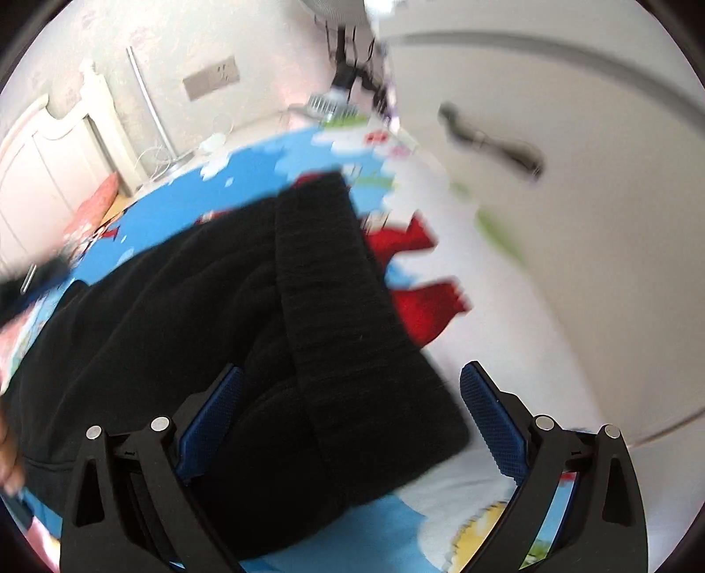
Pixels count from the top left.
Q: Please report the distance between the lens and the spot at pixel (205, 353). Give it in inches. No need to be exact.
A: ~5 inches
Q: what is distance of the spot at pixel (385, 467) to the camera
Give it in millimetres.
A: ~89 millimetres
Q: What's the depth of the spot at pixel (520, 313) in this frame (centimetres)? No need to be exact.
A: ~14 centimetres
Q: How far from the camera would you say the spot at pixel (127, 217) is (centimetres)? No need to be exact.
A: ~35 centimetres
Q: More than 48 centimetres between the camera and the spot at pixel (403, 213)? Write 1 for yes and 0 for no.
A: 0
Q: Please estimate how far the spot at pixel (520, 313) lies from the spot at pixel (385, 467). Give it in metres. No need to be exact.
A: ~0.11 metres
